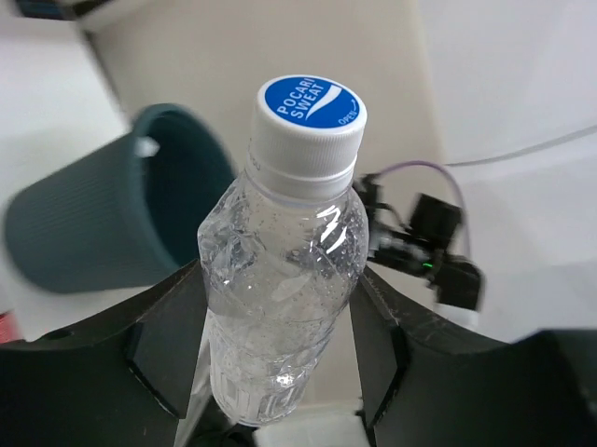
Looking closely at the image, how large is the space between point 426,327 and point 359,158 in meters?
0.66

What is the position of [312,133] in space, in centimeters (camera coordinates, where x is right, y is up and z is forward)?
(0.5, 2.2, 8.6)

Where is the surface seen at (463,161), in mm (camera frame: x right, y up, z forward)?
(614, 235, 1303)

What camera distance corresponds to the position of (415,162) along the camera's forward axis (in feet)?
2.26

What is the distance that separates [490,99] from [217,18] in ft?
3.14

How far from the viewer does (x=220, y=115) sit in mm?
734

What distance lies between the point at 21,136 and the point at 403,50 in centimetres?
61.2

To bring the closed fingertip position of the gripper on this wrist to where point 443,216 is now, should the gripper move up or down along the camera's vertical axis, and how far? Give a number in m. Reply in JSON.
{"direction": "up", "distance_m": 0.032}

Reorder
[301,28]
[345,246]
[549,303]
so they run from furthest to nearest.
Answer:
[549,303], [301,28], [345,246]

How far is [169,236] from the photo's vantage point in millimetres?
557

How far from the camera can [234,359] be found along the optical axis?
15.2 cm

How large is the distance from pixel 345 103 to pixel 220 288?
0.07 metres

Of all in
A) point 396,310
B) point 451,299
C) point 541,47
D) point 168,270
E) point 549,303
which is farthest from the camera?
point 541,47

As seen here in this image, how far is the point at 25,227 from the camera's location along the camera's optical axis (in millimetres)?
421

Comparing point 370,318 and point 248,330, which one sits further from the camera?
point 248,330

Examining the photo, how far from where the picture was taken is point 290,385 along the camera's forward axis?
0.17 m

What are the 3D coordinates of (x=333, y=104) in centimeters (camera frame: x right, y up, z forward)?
(1.1, 3.1, 9.3)

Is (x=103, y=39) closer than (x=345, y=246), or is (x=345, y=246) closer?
(x=345, y=246)

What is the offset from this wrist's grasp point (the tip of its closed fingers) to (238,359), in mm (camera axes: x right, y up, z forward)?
(-17, -38, 2)

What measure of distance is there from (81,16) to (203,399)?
0.78 metres

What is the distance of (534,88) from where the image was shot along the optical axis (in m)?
1.16

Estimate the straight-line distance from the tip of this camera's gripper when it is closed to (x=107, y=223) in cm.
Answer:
27.3

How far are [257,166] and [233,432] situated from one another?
0.67 meters

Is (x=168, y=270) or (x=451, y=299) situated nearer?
(x=168, y=270)

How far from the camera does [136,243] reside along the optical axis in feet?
1.14

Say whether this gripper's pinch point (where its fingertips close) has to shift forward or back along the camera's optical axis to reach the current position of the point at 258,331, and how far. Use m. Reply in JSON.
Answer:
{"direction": "back", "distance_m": 0.019}

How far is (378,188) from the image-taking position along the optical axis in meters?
0.50
